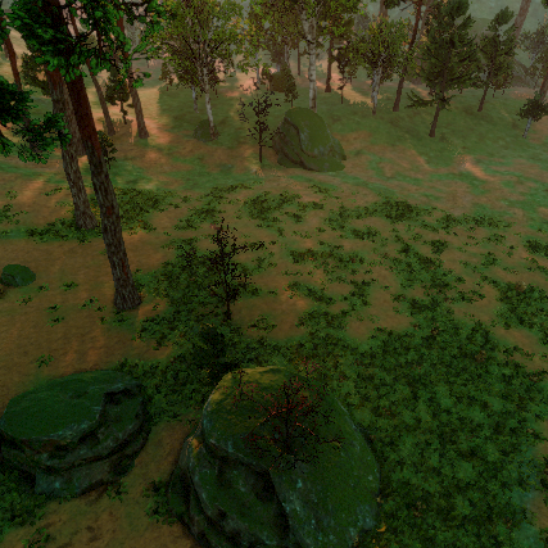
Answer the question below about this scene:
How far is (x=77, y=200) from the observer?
29.4 m

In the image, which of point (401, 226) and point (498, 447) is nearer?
point (498, 447)

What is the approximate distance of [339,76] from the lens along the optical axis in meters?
69.8

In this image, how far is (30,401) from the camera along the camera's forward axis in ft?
54.6

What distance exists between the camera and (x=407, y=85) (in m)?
65.8

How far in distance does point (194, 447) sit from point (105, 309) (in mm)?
12078

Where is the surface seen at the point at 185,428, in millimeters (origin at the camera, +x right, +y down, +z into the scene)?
(-3684, 6540, 17400)

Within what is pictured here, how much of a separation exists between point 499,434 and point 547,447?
195 cm

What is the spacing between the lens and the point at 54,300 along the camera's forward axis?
24248 mm

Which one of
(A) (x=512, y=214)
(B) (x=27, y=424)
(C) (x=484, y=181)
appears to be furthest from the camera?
(C) (x=484, y=181)

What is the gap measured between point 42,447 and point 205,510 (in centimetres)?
618

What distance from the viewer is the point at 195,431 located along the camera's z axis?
50.7ft

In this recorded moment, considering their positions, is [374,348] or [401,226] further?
[401,226]

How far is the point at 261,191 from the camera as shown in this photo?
1482 inches

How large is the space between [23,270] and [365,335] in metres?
20.3

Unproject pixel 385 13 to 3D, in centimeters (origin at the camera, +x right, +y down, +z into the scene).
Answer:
(1648, -3776, 6075)

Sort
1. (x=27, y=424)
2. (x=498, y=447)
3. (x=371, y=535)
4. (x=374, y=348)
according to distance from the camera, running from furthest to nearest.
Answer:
1. (x=374, y=348)
2. (x=498, y=447)
3. (x=27, y=424)
4. (x=371, y=535)

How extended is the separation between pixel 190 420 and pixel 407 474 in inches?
365

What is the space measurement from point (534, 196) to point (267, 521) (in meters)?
39.1

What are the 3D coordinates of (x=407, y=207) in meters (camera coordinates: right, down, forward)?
(11.91, -5.86, 35.84)

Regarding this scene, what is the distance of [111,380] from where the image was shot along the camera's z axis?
19.1 m

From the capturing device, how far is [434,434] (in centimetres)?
1691
